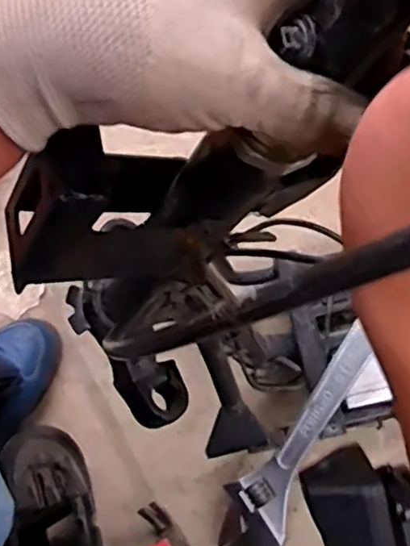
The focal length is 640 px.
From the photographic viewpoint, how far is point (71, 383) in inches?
33.08

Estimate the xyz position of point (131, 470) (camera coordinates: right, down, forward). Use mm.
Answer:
(-93, 249, 805)

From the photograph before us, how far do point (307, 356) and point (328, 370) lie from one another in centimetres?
3.8

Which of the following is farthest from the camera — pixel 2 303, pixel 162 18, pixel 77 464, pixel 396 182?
pixel 2 303

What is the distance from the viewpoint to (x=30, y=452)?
0.63 m

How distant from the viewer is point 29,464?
628 mm

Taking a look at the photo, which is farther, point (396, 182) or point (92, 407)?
point (92, 407)

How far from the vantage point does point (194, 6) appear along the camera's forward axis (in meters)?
0.20

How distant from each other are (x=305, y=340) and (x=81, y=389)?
29.7 centimetres

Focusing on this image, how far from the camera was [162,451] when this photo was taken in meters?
0.81

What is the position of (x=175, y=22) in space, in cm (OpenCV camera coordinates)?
(-0.9, -8.0, 20.4)

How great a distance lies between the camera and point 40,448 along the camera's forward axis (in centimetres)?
65.6

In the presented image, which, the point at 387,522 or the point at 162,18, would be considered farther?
the point at 387,522

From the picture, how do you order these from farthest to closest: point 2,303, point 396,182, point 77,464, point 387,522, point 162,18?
point 2,303, point 77,464, point 387,522, point 162,18, point 396,182

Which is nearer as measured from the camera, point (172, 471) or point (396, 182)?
point (396, 182)

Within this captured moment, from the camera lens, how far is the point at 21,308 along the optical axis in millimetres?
877

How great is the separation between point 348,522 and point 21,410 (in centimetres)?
61.9

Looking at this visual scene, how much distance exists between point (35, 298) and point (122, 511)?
0.997ft

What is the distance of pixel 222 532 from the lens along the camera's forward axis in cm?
78.5

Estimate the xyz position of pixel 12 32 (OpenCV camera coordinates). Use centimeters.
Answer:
(-6.4, -7.9, 21.0)

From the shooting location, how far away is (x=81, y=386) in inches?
32.88

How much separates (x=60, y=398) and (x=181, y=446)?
0.558 ft

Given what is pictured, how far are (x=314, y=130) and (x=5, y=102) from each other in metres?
0.11
